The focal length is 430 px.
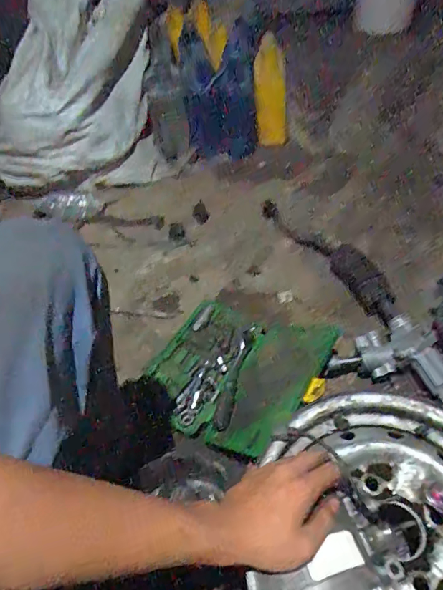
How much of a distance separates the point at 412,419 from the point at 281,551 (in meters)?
0.32

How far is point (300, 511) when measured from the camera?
0.39m

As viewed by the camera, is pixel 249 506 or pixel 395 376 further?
pixel 395 376

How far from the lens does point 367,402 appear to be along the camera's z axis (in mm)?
613

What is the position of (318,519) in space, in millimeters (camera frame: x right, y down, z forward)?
(89, 206, 391)

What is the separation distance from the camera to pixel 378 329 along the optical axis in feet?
2.54

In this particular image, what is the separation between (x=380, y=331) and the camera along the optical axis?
774 mm

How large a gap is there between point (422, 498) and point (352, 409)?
0.444 ft

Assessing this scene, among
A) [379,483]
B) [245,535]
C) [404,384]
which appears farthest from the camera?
[404,384]

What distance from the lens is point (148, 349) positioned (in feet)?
2.81

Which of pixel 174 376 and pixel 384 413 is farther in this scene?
pixel 174 376

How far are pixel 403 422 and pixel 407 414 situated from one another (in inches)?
0.52

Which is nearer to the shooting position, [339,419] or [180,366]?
[339,419]

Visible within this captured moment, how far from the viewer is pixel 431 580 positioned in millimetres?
482

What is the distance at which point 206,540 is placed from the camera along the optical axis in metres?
0.36

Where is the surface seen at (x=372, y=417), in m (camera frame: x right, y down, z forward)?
(0.218, 0.177, 0.616)

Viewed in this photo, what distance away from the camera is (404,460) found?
0.56 m

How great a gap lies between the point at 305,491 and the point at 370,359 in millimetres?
416

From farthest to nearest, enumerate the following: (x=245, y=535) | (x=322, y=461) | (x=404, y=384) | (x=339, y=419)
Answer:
1. (x=404, y=384)
2. (x=339, y=419)
3. (x=322, y=461)
4. (x=245, y=535)

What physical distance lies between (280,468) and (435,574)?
0.814 feet

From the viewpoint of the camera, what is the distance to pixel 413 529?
20.36 inches

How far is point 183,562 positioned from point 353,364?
1.654ft

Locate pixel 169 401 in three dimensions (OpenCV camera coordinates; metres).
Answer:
(-0.092, 0.188, 0.753)
